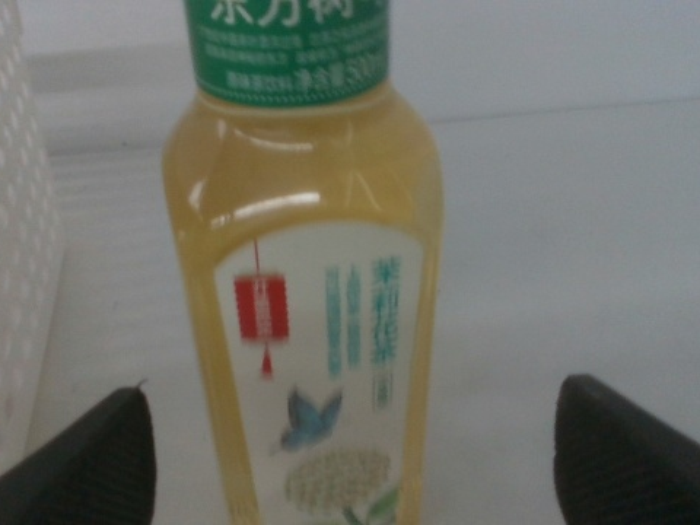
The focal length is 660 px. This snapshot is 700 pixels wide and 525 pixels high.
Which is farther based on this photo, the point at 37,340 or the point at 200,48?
the point at 37,340

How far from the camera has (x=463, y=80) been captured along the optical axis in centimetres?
44.9

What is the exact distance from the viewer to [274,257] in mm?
128

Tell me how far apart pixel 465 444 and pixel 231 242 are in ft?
0.506

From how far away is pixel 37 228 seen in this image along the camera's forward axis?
27.7cm

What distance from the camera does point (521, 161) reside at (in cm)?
41.5

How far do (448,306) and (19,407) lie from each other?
18.2 cm

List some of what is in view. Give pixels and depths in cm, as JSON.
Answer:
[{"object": "tea bottle", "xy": [299, 292], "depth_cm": 13.3}]

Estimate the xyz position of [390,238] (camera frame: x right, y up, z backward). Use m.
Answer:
(0.008, 0.005, -0.131)

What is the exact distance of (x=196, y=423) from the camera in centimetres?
25.6

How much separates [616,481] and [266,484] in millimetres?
98

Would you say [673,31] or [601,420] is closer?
[601,420]

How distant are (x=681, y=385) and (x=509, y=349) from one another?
6.7cm

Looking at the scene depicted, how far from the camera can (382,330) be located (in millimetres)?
144

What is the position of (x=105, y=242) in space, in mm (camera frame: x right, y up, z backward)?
(-131, 11, -354)

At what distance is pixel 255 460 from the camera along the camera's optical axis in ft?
0.539

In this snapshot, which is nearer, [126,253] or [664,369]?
[664,369]

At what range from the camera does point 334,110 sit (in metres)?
0.129
